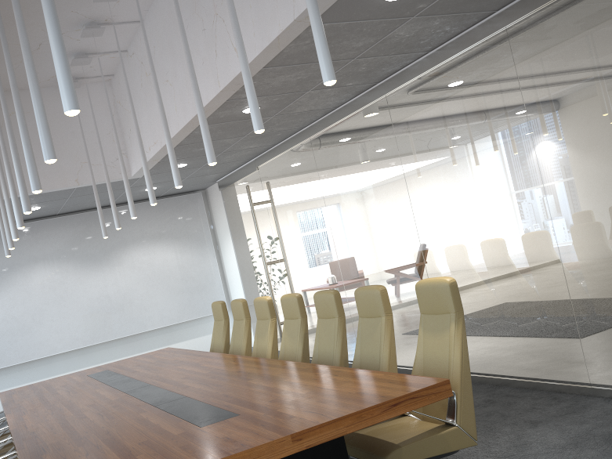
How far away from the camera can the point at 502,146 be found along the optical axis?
6.58m

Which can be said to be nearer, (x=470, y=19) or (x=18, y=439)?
(x=18, y=439)

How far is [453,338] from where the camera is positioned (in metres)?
4.87

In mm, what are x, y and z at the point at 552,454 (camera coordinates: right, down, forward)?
(1749, 1604, 4987)

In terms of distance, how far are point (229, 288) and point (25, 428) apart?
8563 mm

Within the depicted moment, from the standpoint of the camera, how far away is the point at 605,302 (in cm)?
587

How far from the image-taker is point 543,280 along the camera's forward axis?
21.1 ft

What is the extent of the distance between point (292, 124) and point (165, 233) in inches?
205

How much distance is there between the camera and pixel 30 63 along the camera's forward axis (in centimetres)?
395

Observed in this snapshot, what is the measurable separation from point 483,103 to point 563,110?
0.96 m

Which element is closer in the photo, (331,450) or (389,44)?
(331,450)

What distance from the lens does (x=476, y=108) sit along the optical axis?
6794 millimetres

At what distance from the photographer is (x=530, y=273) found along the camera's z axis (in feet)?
21.6

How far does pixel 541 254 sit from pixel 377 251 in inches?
108

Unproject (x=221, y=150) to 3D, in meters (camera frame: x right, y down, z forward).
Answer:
(-1.24, -1.15, 10.12)

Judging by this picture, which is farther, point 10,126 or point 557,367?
point 557,367

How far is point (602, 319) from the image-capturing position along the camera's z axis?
5.93 metres

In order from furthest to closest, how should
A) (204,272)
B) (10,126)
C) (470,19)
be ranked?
(204,272) > (470,19) > (10,126)

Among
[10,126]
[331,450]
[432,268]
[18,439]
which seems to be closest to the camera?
[331,450]

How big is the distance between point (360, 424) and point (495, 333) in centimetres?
376

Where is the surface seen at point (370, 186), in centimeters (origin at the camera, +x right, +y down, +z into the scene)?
(80, -53, 871)

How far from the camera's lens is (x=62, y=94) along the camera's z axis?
3.04 metres

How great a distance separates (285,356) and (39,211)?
671 centimetres
